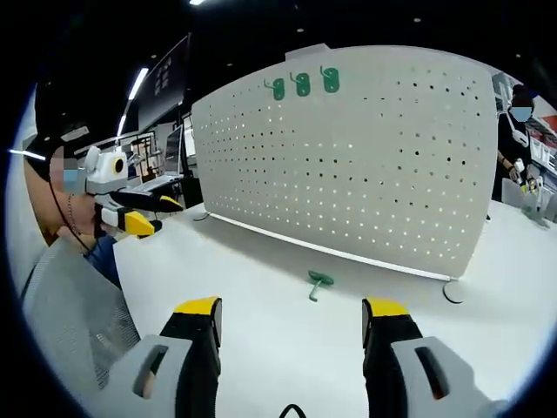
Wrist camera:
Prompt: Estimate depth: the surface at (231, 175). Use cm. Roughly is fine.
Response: It's 44 centimeters away.

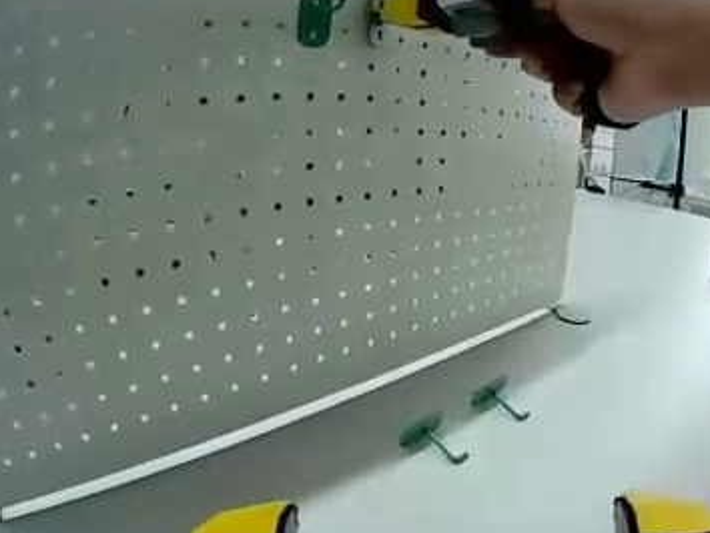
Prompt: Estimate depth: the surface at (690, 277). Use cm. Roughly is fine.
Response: It's 66 centimeters away.

